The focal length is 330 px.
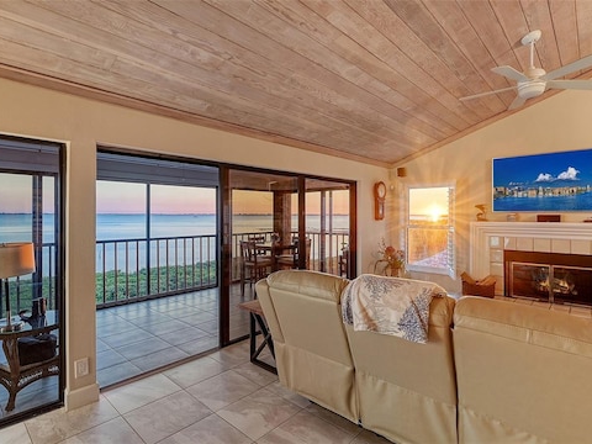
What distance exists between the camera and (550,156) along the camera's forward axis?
172 inches

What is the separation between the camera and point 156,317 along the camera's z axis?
466 centimetres

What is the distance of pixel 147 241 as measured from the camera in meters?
5.91

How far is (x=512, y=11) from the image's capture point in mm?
2583

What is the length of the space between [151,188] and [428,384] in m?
5.63

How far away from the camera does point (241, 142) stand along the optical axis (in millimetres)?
3628

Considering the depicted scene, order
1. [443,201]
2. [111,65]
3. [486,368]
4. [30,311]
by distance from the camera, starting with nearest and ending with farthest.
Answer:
[486,368] → [111,65] → [30,311] → [443,201]

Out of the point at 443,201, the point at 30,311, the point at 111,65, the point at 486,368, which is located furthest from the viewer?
the point at 443,201

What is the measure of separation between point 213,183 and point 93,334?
12.9 ft

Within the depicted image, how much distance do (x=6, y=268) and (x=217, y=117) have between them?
2.01 meters

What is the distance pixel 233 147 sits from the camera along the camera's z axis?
3.56 metres

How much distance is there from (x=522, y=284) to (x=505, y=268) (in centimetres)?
33

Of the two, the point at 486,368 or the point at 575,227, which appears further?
the point at 575,227

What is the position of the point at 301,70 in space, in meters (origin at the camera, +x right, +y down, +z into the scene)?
(0.06, -1.32, 2.86)

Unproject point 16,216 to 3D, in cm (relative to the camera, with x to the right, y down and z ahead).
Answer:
(-212, -4, 265)

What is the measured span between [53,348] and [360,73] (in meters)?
3.43

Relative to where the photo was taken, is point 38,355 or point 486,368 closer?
point 486,368

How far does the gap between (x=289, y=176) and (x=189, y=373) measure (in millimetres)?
2532

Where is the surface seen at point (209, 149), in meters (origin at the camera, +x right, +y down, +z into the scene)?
(-0.86, -0.72, 3.34)

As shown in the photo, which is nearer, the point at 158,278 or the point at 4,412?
the point at 4,412

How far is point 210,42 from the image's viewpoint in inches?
91.8

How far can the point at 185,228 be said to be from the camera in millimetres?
6301

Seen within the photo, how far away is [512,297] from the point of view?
4.72 m
